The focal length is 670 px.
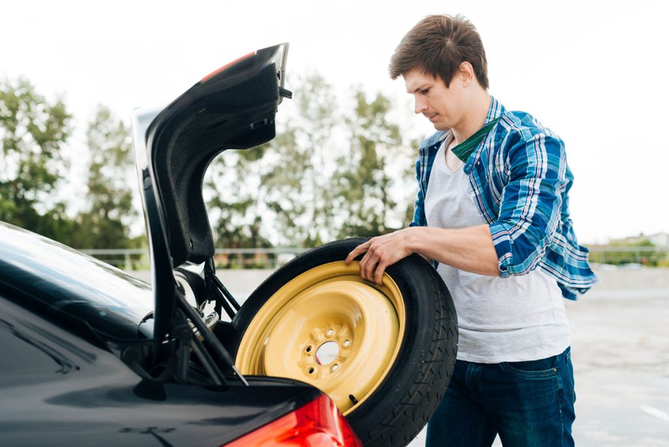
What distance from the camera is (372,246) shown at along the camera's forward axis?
6.13 ft

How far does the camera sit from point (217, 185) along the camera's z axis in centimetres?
3394

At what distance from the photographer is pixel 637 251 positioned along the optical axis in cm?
2170

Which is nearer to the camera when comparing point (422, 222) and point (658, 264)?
point (422, 222)

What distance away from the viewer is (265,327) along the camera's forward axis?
2.03 m

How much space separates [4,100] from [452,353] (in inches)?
1523

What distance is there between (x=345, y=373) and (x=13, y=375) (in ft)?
2.50

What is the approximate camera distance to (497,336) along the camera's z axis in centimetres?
202

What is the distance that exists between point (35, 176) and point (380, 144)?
17.5 metres

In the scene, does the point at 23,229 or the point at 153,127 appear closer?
the point at 153,127

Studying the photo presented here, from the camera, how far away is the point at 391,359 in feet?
5.51

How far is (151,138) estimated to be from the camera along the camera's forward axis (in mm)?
1312

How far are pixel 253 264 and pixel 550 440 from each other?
62.9ft

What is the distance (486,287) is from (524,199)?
380mm

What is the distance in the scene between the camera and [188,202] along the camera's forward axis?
73.9 inches

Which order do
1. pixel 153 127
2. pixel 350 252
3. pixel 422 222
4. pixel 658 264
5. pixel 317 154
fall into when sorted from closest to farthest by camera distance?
pixel 153 127, pixel 350 252, pixel 422 222, pixel 658 264, pixel 317 154

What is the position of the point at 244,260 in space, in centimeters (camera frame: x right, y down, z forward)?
(-279, 114, 2083)

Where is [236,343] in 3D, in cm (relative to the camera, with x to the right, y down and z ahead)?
(-29, 35, 198)

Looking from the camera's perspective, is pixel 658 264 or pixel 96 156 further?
pixel 96 156

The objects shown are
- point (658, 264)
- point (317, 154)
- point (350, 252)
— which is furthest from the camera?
point (317, 154)

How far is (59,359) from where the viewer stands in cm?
133

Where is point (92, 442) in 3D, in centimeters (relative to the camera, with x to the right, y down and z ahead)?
(-43, 39, 120)

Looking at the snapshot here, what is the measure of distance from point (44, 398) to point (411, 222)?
144cm
